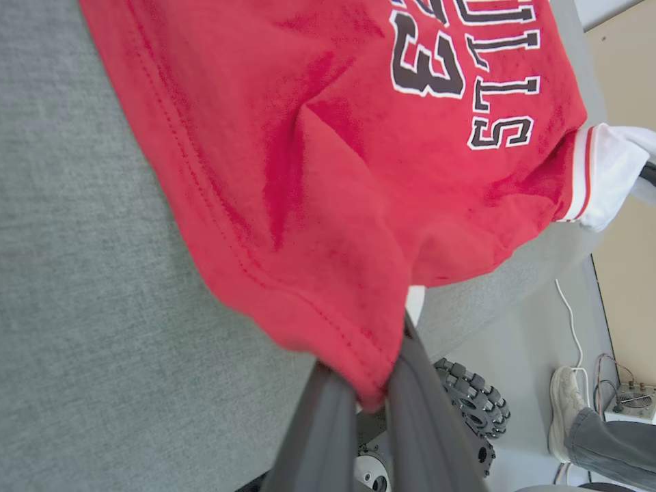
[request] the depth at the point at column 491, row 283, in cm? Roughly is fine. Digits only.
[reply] 23
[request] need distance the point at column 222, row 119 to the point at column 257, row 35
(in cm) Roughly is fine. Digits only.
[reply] 4
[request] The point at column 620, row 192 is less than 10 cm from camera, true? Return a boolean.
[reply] false
